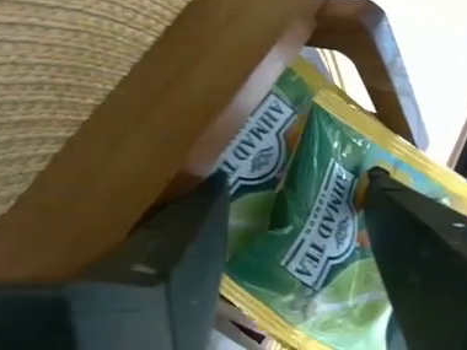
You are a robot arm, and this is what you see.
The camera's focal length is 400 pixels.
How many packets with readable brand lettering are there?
There are two packets with readable brand lettering.

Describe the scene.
A dark gripper is reaching around shiny green Ahmad Tea packets with yellow edges. The packets sit in a brown wooden holder, and a beige woven surface is visible at the upper left.

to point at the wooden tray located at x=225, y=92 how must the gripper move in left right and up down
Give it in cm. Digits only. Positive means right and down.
(-2.0, -3.0)

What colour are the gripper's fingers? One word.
Black

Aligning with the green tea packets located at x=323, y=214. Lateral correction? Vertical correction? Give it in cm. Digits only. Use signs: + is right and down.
(0.5, 0.5)

